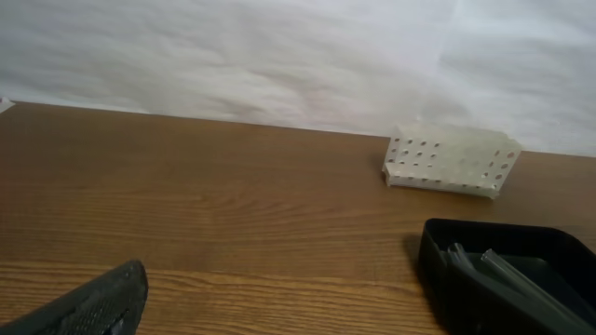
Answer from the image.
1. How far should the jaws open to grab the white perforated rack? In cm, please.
10.4 cm
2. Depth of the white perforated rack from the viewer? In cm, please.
46.6 cm
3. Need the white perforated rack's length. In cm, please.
19.4 cm
